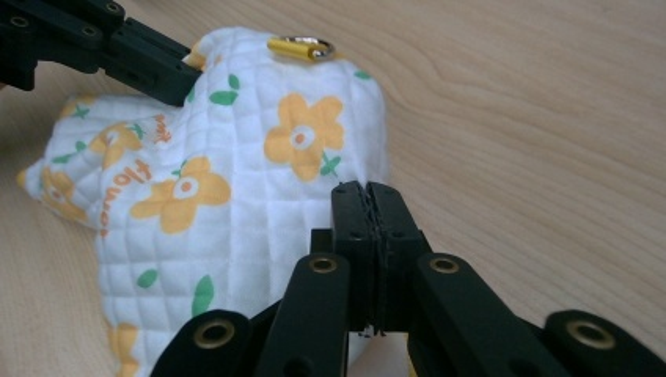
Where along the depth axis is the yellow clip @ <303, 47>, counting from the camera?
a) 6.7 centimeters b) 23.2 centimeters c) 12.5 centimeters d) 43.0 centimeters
c)
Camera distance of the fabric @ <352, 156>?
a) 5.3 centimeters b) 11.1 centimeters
b)
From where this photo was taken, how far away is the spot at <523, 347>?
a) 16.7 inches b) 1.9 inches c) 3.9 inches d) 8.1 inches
b)
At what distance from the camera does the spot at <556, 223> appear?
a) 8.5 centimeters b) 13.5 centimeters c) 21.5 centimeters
b)
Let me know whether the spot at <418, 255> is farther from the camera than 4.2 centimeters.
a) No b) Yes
b)
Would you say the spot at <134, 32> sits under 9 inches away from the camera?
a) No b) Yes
b)
